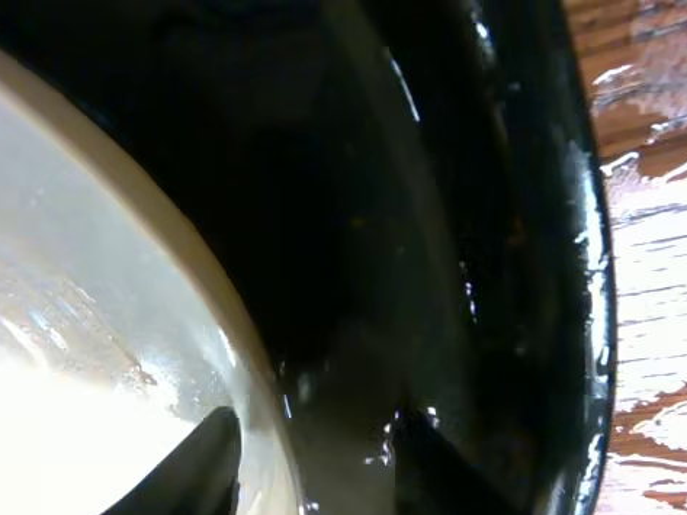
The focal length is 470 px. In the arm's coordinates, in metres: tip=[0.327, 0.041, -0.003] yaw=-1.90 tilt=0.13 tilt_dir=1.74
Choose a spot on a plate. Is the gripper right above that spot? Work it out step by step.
Plate: pixel (0, 290)
Going straight down, the gripper lands at: (315, 427)
Gap right in the image ≈ -0.060 m
Gap up in the image ≈ 0.028 m
Image right, in the arm's axes = (cos(yaw), sin(yaw)) = (cos(-1.90), sin(-1.90)) = (-0.323, -0.946)
Image up, in the arm's axes = (-sin(yaw), cos(yaw)) = (0.946, -0.323)
Move = gap right × image right + gap up × image up = -0.060 × (-0.323, -0.946) + 0.028 × (0.946, -0.323) = (0.046, 0.048) m
New position = tip + move = (0.327, 0.041) + (0.046, 0.048) = (0.373, 0.089) m
Length of the move = √(0.046² + 0.048²) = 0.066 m
Lined up (within 0.02 m)? 0.066 ≥ 0.02, so no
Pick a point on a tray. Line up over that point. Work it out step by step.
Tray: pixel (493, 218)
Going straight down, the gripper lands at: (315, 427)
Gap right in the image ≈ 0.027 m
Gap up in the image ≈ 0.047 m
Image right, in the arm's axes = (cos(yaw), sin(yaw)) = (cos(-1.90), sin(-1.90)) = (-0.323, -0.946)
Image up, in the arm's axes = (-sin(yaw), cos(yaw)) = (0.946, -0.323)
Move = gap right × image right + gap up × image up = 0.027 × (-0.323, -0.946) + 0.047 × (0.946, -0.323) = (0.036, -0.041) m
New position = tip + move = (0.327, 0.041) + (0.036, -0.041) = (0.363, 0.000) m
Length of the move = √(0.036² + (-0.041)²) = 0.055 m
Lined up already (within 0.02 m)? 0.055 ≥ 0.02, so no
